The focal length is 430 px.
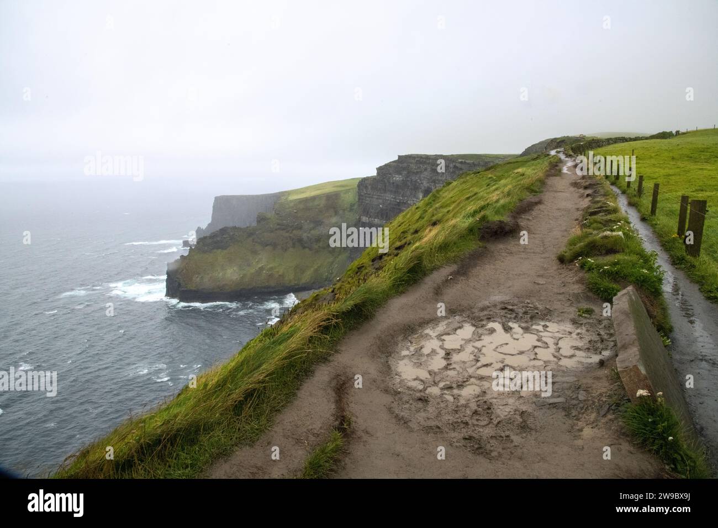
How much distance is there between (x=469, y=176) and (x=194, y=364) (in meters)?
44.1

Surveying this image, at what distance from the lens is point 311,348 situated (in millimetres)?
8055

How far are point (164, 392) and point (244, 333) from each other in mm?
27321

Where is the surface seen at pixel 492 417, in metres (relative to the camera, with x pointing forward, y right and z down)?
(6.49, 2.02, 2.32)

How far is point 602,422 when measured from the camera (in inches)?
233

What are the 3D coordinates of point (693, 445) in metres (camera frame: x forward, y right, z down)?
(5.47, 4.27, 2.31)

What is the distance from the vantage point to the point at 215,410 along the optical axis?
625 centimetres

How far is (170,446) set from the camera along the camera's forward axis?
567 centimetres

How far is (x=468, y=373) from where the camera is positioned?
7801 millimetres

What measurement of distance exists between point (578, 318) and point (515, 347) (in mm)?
1933

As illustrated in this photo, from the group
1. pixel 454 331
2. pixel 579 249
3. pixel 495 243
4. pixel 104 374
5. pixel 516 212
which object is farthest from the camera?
pixel 104 374

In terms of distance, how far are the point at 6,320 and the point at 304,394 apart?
287 ft

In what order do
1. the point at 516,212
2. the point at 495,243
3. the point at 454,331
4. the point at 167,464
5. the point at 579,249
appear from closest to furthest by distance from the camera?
the point at 167,464
the point at 454,331
the point at 579,249
the point at 495,243
the point at 516,212

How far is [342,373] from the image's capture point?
7770 millimetres

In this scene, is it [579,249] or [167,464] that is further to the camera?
[579,249]

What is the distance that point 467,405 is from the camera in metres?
6.86

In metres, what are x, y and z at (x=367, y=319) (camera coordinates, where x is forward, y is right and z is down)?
(9.82, 0.20, 1.27)

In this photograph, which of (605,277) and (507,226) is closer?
(605,277)

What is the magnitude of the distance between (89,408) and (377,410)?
157ft

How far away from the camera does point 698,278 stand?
12.4 meters

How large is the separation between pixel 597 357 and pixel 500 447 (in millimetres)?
3185

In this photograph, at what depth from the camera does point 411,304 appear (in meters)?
10.7

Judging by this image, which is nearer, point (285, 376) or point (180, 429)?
point (180, 429)
